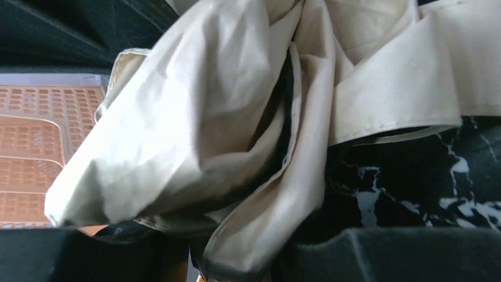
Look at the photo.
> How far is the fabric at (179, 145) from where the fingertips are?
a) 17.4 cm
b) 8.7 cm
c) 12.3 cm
b) 8.7 cm
